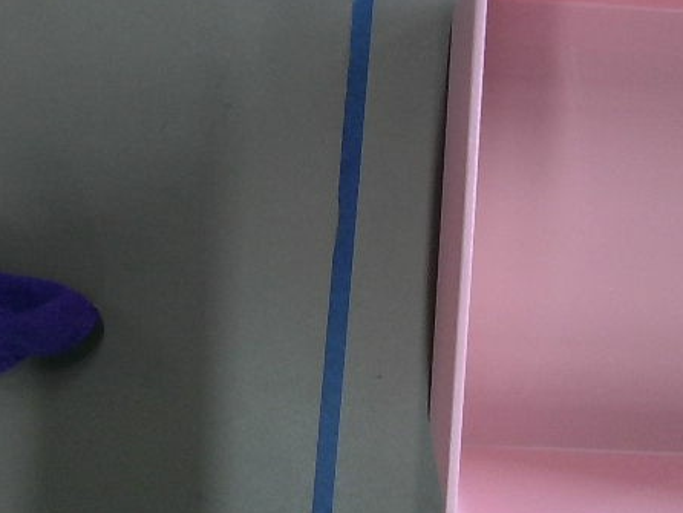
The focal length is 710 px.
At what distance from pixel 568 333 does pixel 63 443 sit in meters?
0.257

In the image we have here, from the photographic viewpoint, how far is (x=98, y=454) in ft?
1.178

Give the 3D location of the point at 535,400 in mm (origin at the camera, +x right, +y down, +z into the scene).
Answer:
(97, 72, 359)

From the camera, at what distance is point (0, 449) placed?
0.359 m

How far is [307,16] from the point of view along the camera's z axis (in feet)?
1.115

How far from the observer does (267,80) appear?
1.124 ft

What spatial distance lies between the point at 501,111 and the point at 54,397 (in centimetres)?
26.3

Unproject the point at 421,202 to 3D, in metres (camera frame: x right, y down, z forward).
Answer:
(0.040, -0.027, 0.350)

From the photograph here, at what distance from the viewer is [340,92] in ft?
1.128

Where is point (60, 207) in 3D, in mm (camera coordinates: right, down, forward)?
(-138, -24, 347)

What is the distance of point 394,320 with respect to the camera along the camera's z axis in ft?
1.167

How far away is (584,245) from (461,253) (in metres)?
0.122

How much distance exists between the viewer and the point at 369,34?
0.341m

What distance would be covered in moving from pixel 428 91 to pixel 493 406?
161 millimetres

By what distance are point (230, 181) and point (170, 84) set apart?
0.181 ft

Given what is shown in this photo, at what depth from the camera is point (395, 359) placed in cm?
35.7

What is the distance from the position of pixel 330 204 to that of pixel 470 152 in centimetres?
11.5

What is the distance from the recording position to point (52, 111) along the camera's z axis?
0.342m
